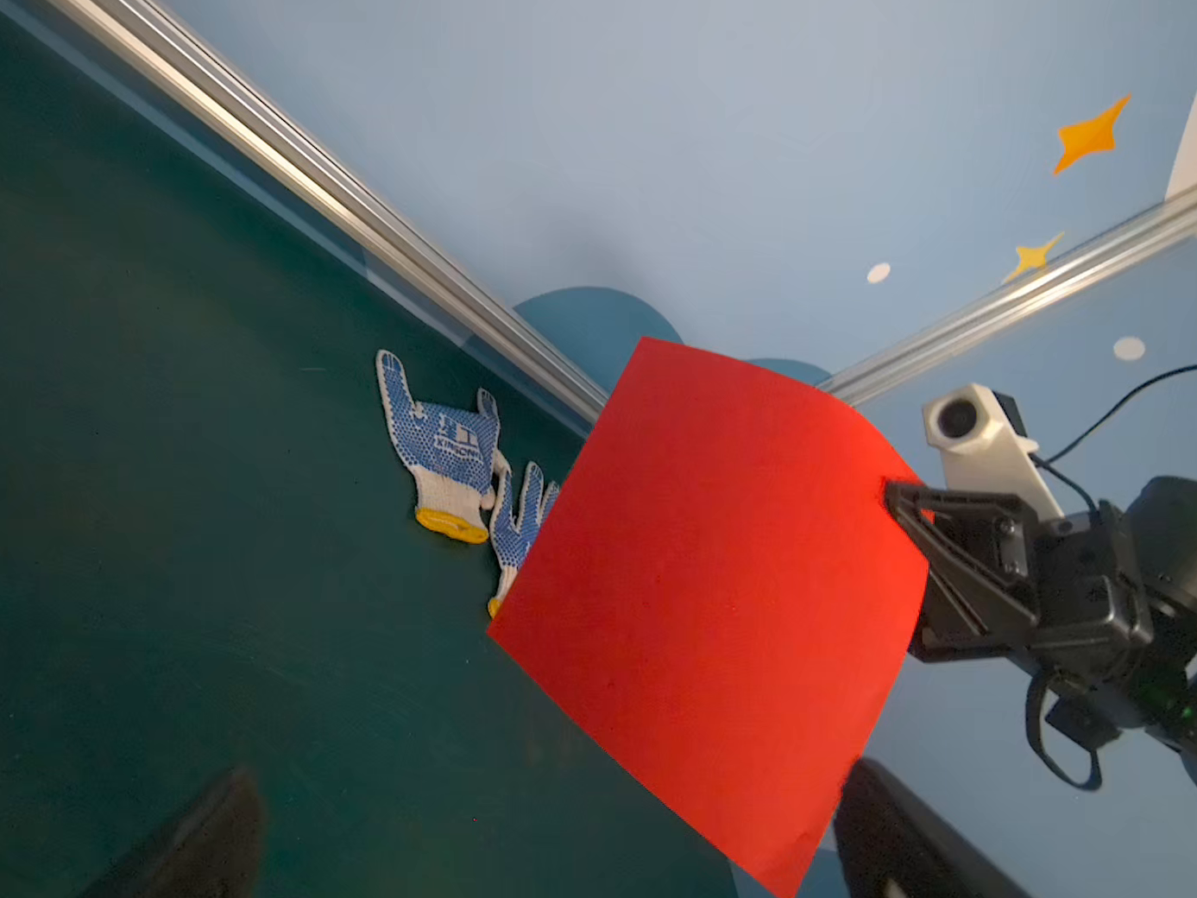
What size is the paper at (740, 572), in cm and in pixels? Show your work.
Actual size ≈ 16.8 cm
Endpoints: (634, 776), (832, 398)
Size in pixels = √((832 − 634)² + (776 − 398)²) = 427 px
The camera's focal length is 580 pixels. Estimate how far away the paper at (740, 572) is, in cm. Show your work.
Depth = focal length × actual size / size in pixels = 580 × 16.8 / 427 = 22.8 cm
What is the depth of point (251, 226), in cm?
44.4
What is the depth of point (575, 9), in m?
0.411
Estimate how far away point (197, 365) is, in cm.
36.0
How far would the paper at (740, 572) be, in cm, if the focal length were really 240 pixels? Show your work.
Depth = focal length × actual size / size in pixels = 240 × 16.8 / 427 = 9.4 cm
